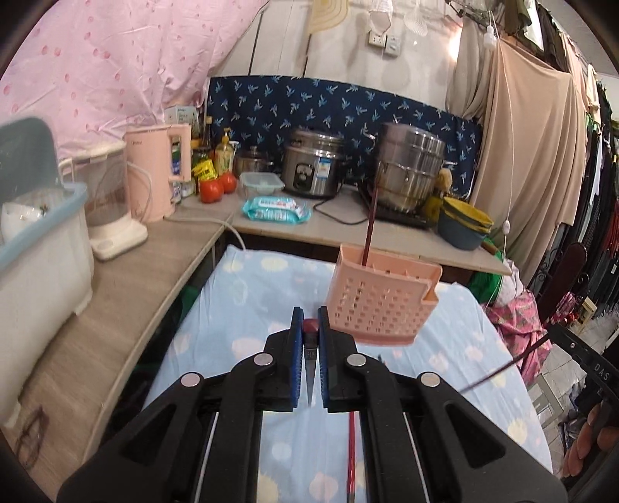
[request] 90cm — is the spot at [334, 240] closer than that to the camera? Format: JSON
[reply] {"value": true}
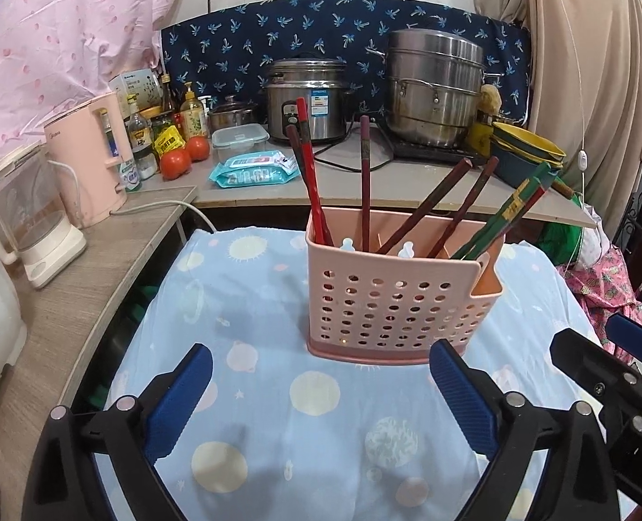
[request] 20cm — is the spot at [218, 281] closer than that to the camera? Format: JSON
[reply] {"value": false}
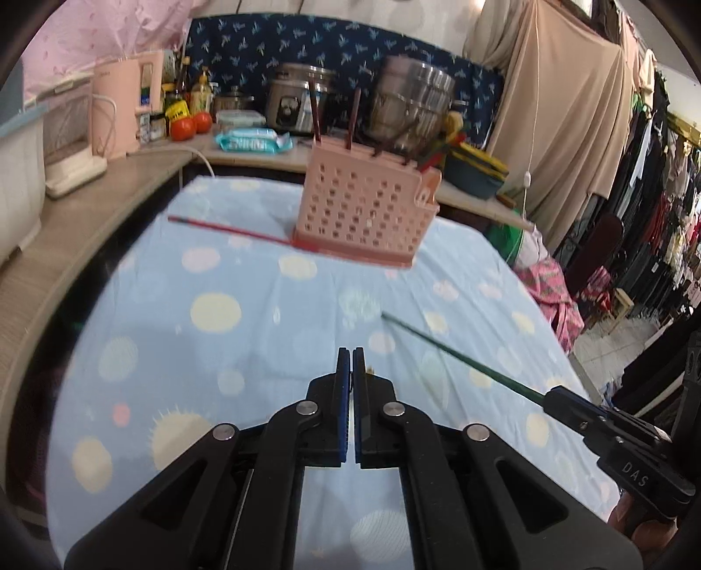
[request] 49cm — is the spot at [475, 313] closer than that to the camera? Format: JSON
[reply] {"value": true}
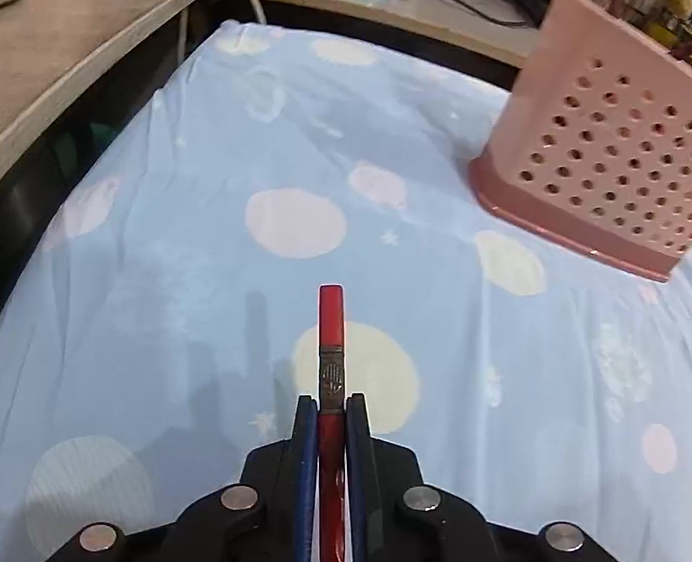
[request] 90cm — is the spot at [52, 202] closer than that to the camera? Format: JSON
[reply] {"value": true}
